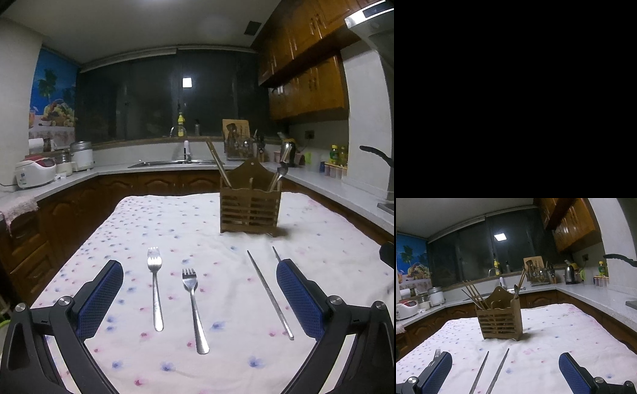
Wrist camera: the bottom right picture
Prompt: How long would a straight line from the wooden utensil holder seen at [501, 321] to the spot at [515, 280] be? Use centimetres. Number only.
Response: 160.2

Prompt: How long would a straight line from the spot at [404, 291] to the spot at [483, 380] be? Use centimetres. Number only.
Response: 195.2

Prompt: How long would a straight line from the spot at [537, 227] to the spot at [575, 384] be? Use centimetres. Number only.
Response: 235.2

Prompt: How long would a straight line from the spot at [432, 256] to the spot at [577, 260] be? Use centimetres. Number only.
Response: 271.7

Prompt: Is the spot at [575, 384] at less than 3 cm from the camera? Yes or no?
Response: No

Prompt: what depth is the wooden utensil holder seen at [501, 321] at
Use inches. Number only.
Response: 16.8

